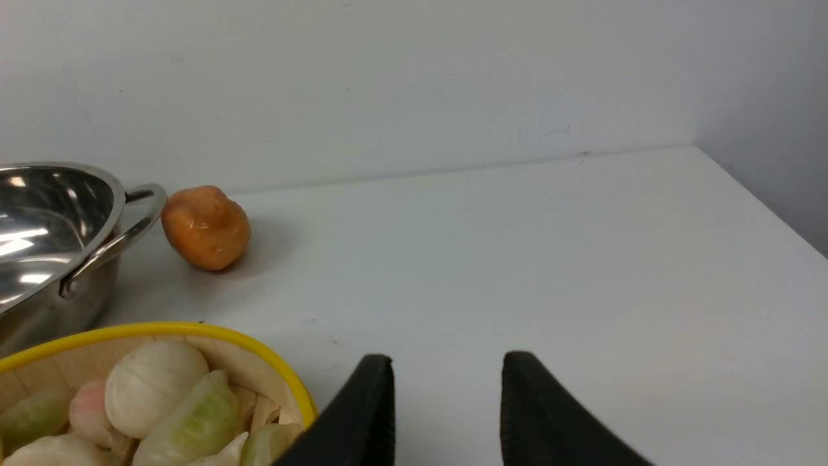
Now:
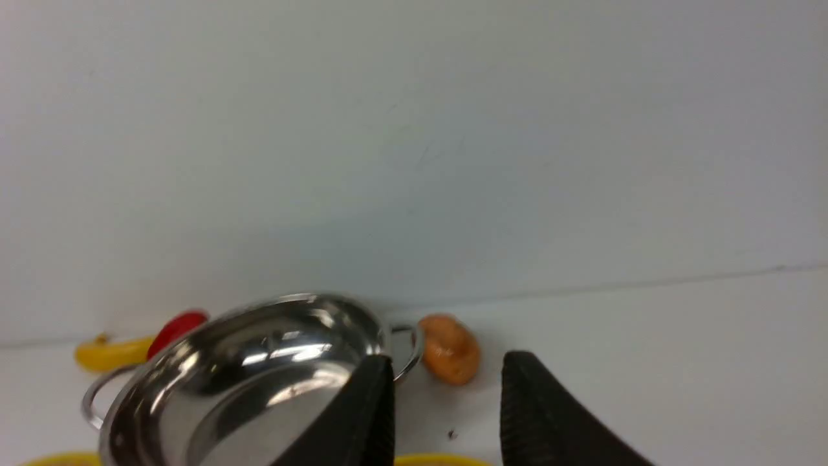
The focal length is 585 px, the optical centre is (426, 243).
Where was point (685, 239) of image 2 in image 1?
[492, 115]
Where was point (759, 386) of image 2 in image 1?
[559, 253]
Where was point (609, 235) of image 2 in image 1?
[412, 107]
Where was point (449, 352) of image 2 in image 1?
[204, 225]
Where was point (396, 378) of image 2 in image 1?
[114, 243]
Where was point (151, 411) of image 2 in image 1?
out of view
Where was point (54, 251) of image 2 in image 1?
out of view
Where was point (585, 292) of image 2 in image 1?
[386, 180]
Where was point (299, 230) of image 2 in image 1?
[12, 84]
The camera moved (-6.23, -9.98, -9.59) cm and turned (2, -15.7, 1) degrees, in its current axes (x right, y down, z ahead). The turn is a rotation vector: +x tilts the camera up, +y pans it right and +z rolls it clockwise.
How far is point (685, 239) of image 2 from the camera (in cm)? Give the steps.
Match in image 1: (492, 115)
Lens distortion: small
With the camera's turn undone = (492, 115) rotated by (-2, 15.7, -1) degrees = (661, 125)
Disparity in y = 125 − 239 = -114 px
Pixels from centre = 125 − 243 = -118 px
Depth = (focal length × move down − pixels from centre × move ahead) / disparity = (585 × (-9.98) − (-118) × (-9.59)) / (-114) = (-5838.3 − 1131.62) / (-114) = -6969.92 / (-114) = 61.1 cm
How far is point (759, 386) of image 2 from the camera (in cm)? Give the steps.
Match in image 1: (559, 253)
Lens distortion: small
With the camera's turn undone = (559, 253) rotated by (-2, 15.7, -1) degrees = (744, 272)
Disparity in y = 272 − 386 = -114 px
Pixels from centre = 272 − 243 = 29 px
Depth = (focal length × move down − pixels from centre × move ahead) / disparity = (585 × (-9.98) − 29 × (-9.59)) / (-114) = (-5838.3 − (-278.11)) / (-114) = -5560.19 / (-114) = 48.8 cm
